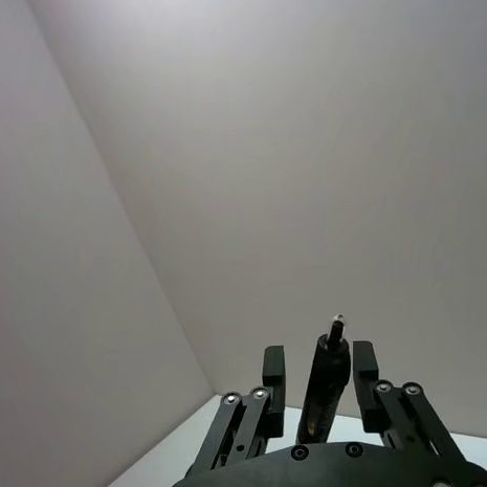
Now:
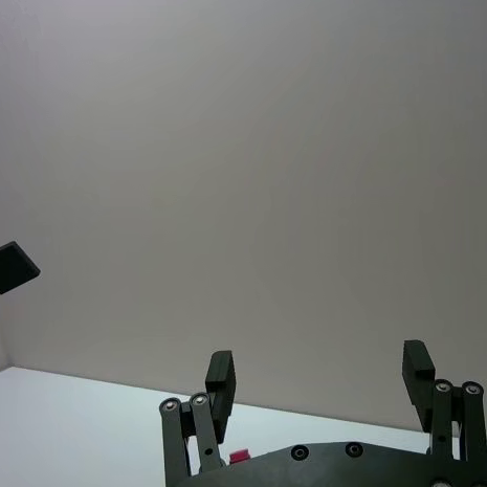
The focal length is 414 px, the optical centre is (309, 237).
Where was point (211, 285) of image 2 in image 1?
[377, 325]
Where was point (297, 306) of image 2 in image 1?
[470, 341]
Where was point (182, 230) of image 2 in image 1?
[341, 280]
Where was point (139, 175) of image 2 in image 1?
[292, 235]
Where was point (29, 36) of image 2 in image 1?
[177, 133]
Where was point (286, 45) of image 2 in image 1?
[413, 98]
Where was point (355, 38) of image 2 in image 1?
out of view
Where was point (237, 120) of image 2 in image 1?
[376, 176]
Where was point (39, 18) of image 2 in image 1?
[182, 118]
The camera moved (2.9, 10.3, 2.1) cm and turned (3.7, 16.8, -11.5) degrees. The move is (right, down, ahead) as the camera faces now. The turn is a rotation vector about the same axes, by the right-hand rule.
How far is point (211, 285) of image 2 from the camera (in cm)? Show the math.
Same point in image 1: (377, 325)
Lens distortion: small
With the camera's turn undone = (377, 325) rotated by (-3.7, -16.8, 11.5) degrees = (234, 353)
Disparity in y = 353 - 285 = 68 px
Pixels from centre = 353 - 237 = 116 px
Depth = (focal length * move down - pixels from centre * move ahead) / disparity = (414 * 10.3 - 116 * 2.1) / 68 = (4264.2 - 243.6) / 68 = 4020.6 / 68 = 59.1 cm
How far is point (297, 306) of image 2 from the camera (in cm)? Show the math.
Same point in image 1: (470, 341)
Lens distortion: small
With the camera's turn undone = (470, 341) rotated by (-3.7, -16.8, 11.5) degrees = (319, 380)
Disparity in y = 380 - 306 = 74 px
Pixels from centre = 380 - 237 = 143 px
Depth = (focal length * move down - pixels from centre * move ahead) / disparity = (414 * 10.3 - 143 * 2.1) / 74 = (4264.2 - 300.3) / 74 = 3963.9 / 74 = 53.6 cm
